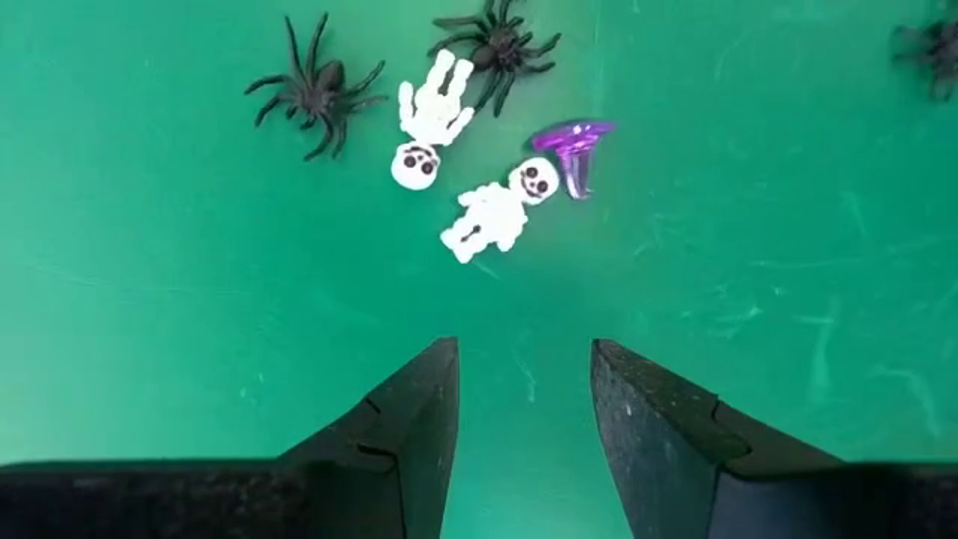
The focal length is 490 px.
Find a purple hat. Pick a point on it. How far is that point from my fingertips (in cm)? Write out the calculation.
Where the fingertips would meet: pixel (528, 358), depth: about 11.0 cm
Purple hat: pixel (574, 150), depth: about 13.9 cm
Ahead = object depth - fingertip depth = 13.9 - 11.0 = 2.9 cm
Right of the fingertips: about 1.6 cm
Down from the fingertips: about -5.5 cm
Distance = sqrt(ahead^2 + right^2 + down^2) = sqrt(2.9^2 + 1.6^2 + (-5.5)^2) = 6.4 cm
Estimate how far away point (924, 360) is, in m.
0.182
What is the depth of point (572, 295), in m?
0.151
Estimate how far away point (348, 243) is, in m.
0.135
